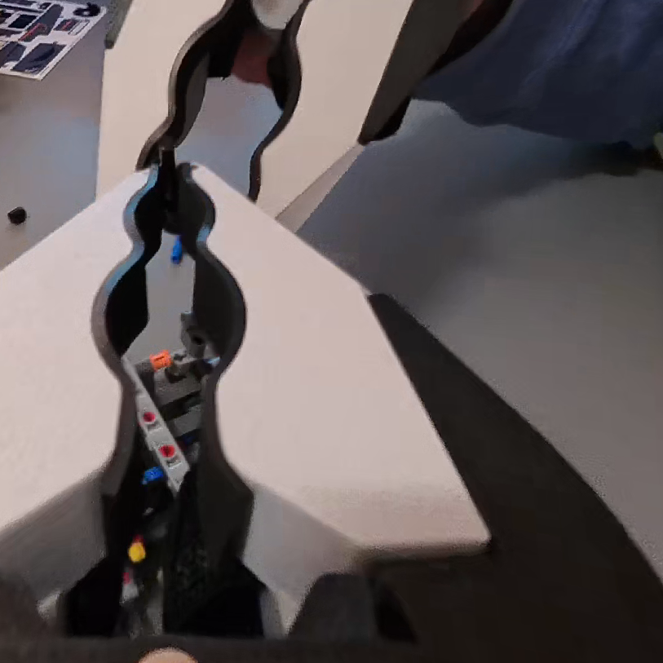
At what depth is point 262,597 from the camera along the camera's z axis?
0.753 ft

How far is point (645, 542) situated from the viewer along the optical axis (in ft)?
0.93

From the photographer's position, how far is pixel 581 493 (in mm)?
79

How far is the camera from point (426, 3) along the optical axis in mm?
169

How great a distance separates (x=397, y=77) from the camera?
0.17 metres

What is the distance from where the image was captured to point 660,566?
0.28m

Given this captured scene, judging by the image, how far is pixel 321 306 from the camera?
0.10 meters

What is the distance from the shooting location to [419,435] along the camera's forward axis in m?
0.08

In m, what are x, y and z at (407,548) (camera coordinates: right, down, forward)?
(0.006, 0.020, 0.070)

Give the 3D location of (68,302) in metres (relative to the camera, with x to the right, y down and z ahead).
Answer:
(-0.037, -0.004, 0.088)

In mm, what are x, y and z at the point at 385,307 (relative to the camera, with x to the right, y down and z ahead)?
(7, -4, 98)

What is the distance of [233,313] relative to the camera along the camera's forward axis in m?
0.10
